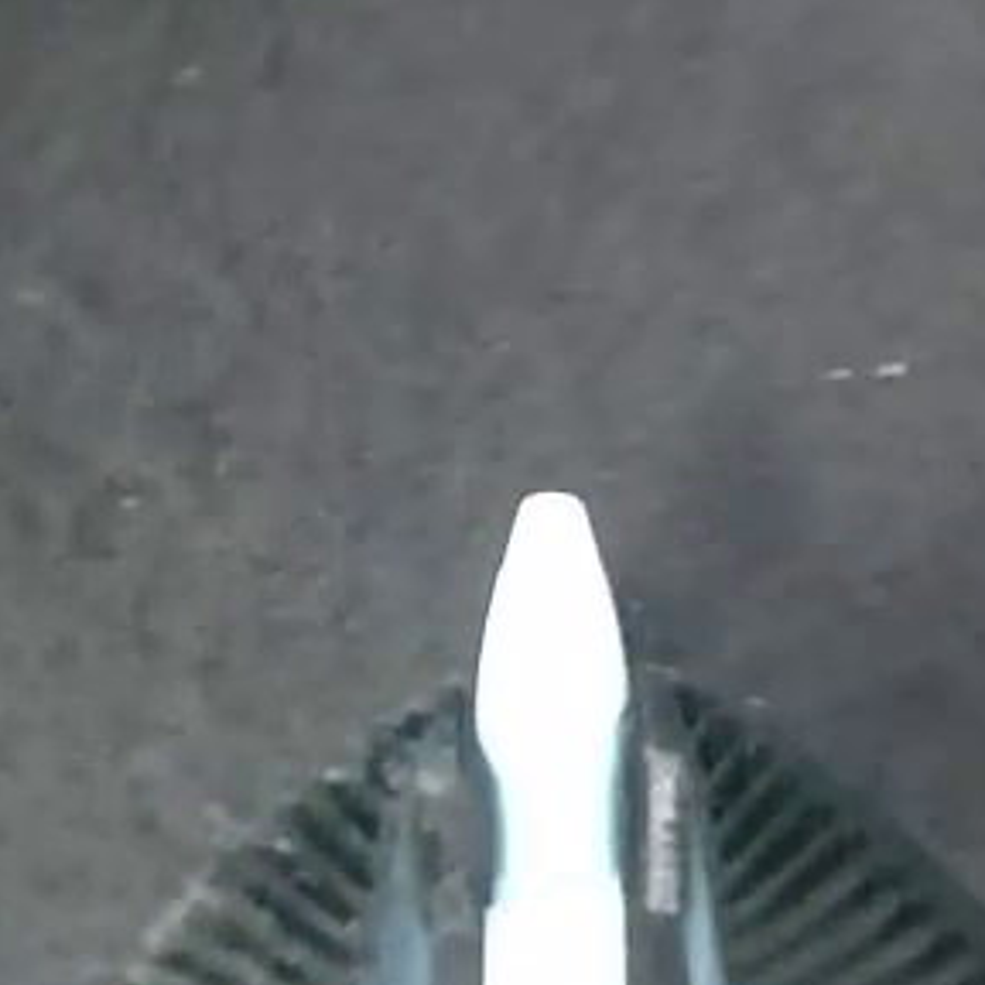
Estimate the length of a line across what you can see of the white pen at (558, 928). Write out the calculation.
Real size ≈ 1.2 cm
Edge pixels: (483, 928), (624, 928)
Size in the image = 624 − 483 = 141 px
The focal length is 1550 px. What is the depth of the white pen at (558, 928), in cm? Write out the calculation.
Depth = focal length × real size ÷ size in the image = 1550 × 1.2 ÷ 141 = 13.2 cm
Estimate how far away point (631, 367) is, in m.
0.132
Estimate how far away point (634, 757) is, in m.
0.125
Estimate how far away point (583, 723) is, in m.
0.126
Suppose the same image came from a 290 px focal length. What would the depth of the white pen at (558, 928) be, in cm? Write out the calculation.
Depth = focal length × real size ÷ size in the image = 290 × 1.2 ÷ 141 = 2.5 cm
